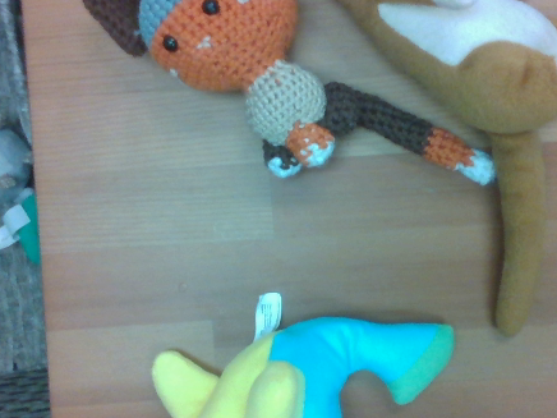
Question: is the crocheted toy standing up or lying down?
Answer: It's lying down on the wooden surface.

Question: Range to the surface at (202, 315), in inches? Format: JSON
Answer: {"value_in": 16.8}

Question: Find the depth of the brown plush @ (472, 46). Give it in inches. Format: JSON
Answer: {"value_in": 14.5}

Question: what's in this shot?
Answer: A crocheted doll, a brown and white plush and a blue and yellow plush toy lie on a wooden surface, all partly cut off by the frame, with some more items off to the left side.

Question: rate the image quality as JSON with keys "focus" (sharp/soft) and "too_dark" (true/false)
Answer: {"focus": "soft", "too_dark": false}

